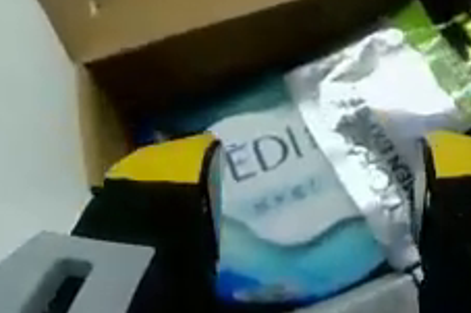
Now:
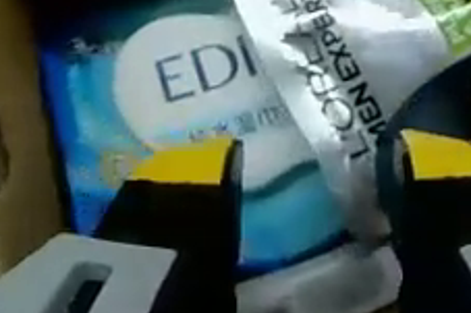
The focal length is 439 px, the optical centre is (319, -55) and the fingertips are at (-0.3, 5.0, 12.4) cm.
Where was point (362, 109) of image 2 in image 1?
[397, 173]
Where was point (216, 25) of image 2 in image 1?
[271, 120]
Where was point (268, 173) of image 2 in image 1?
[318, 226]
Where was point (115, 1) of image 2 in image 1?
[186, 104]
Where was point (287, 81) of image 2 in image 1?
[341, 162]
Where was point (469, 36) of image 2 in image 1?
out of view
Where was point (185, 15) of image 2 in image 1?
[246, 113]
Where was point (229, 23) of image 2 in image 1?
[280, 117]
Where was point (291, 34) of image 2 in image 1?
[340, 125]
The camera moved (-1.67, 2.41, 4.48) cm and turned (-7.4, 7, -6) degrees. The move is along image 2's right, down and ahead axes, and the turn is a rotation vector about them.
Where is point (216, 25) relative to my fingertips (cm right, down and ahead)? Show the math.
Match in image 1: (271, 120)
Lens distortion: too large to triangulate
Estimated depth: about 16.3 cm
Right of the camera: about -3.9 cm
Down from the camera: about 3.1 cm
Offset = (right, down, depth) - fingertips = (-3.9, 3.1, 16.3) - (-0.3, 5.0, 12.4) = (-3.6, -1.9, 3.9) cm
Between the fingers? no
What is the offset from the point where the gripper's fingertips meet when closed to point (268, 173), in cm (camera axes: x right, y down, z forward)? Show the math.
Match in image 1: (318, 226)
Lens distortion: noticeable, but triangulation still works here
Without the rotation = (318, 226) rotated by (7.4, -7, 6) degrees = (241, 150)
Parallax in x = 241 - 268 = -27 px
Pixels from centre = 241 - 319 = -78 px
Depth = (focal length * move right - pixels from centre * move ahead) / parallax = (439 * (-1.67) - (-78) * 4.48) / (-27) = (-733.13 - (-349.44)) / (-27) = -383.69 / (-27) = 14.2 cm
Right of the camera: about -1.8 cm
Down from the camera: about 8.2 cm
Offset = (right, down, depth) - fingertips = (-1.8, 8.2, 14.2) - (-0.3, 5.0, 12.4) = (-1.5, 3.2, 1.8) cm
Between the fingers? no
